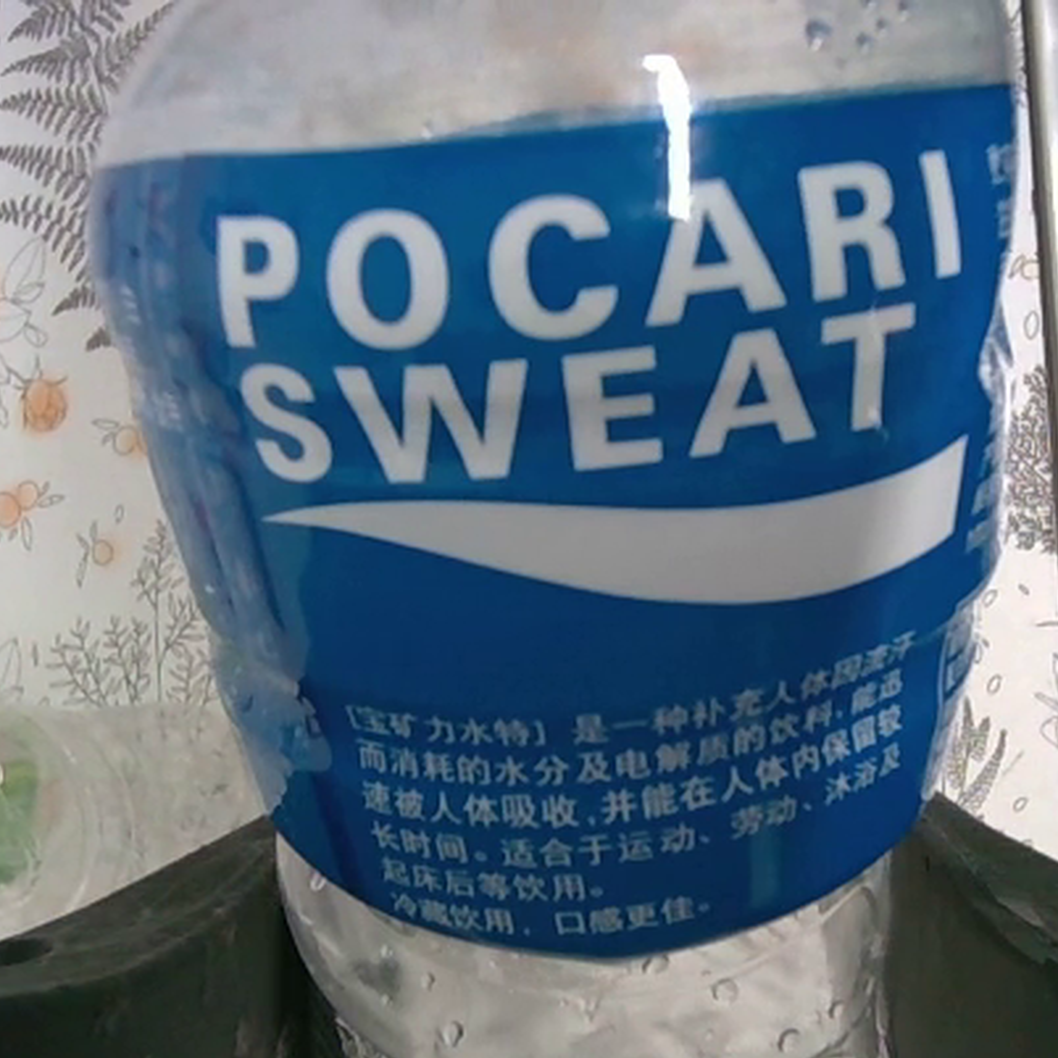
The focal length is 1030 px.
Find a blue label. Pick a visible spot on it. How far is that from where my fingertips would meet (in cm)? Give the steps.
Where the fingertips would meet: pixel (630, 764), depth ≈ 14.9 cm
Blue label: pixel (569, 446), depth ≈ 5.3 cm
Forward = object depth - fingertip depth = 5.3 - 14.9 = -9.6 cm
Right of the fingertips ≈ -0.4 cm
Down from the fingertips ≈ -2.8 cm
Distance = sqrt(forward^2 + right^2 + down^2) = sqrt((-9.6)^2 + (-0.4)^2 + (-2.8)^2) = 10.0 cm
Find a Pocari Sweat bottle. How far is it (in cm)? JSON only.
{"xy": [554, 330], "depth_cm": 5.1}
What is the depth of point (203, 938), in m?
0.079
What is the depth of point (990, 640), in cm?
29.7
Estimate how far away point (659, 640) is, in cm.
5.8
